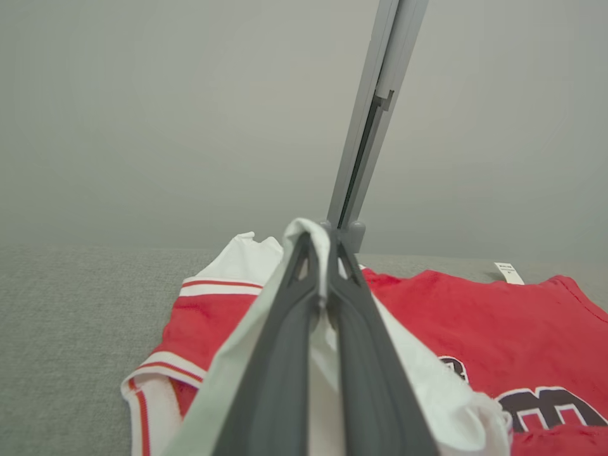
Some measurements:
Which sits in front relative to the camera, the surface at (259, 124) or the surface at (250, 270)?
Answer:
surface at (250, 270)
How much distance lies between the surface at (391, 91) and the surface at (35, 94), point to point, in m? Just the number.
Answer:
0.531
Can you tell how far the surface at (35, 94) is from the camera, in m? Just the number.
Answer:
0.439
